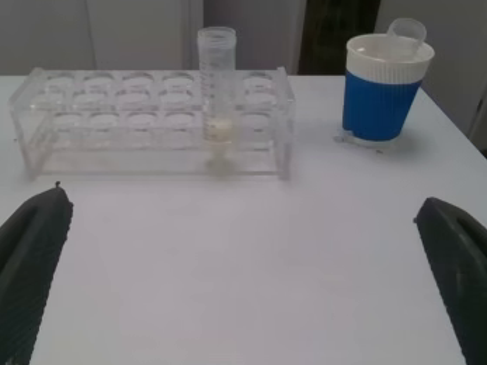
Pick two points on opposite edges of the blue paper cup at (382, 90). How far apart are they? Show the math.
Actual span ≈ 6.3 cm
Endpoints: (346, 82), (413, 97)
Apparent span = √((413 − 346)² + (97 − 82)²) = 69 px
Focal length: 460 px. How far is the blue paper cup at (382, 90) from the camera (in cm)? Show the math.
Distance from the camera = focal length × actual span ÷ apparent span = 460 × 6.3 ÷ 69 = 42.0 cm
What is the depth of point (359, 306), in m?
0.30
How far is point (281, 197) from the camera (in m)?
0.39
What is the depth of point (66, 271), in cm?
32.3
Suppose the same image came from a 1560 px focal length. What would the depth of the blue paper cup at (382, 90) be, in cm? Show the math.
Distance from the camera = focal length × actual span ÷ apparent span = 1560 × 6.3 ÷ 69 = 142.4 cm
